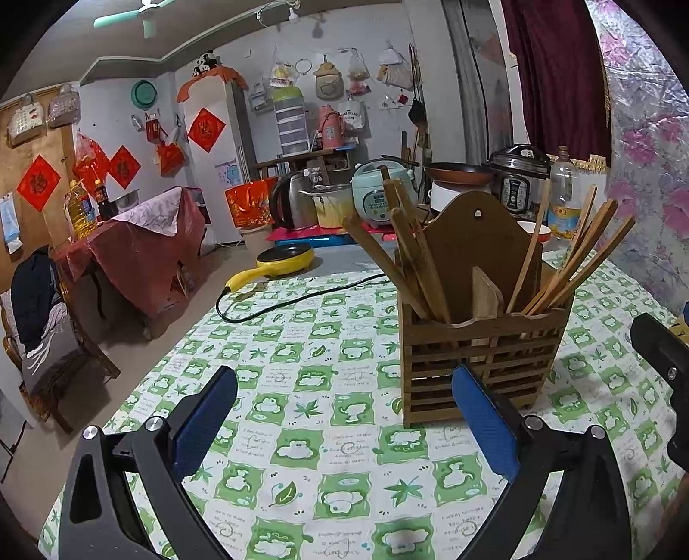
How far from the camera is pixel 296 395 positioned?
10.93 inches

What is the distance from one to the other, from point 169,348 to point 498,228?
5.068 ft

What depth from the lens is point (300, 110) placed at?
169.4 centimetres

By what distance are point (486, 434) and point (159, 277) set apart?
1737 millimetres

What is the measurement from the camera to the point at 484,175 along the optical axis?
27.17 inches

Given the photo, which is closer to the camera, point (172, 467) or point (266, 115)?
point (172, 467)

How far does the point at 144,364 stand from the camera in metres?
1.12

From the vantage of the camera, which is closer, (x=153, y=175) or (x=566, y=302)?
(x=566, y=302)

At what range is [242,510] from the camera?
15.3cm

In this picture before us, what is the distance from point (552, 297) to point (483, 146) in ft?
7.37

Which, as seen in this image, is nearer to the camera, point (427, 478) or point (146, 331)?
point (427, 478)

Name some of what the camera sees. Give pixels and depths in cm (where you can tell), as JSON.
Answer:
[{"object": "slatted wooden utensil holder", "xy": [478, 371]}, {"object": "yellow pan", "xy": [287, 261], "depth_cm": 62.2}, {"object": "green-and-white checked tablecloth", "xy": [327, 414], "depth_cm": 25.0}, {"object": "black power cord", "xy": [276, 306]}]

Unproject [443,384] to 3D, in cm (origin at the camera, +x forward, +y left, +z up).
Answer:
(19.6, -7.9, -7.3)

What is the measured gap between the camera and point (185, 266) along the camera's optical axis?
1705 millimetres

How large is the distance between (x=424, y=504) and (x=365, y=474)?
0.190 feet

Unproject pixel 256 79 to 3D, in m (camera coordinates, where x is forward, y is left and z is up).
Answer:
(1.786, 0.848, 2.012)

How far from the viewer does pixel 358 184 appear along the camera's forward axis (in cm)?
82.2

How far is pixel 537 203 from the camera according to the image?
0.69 meters
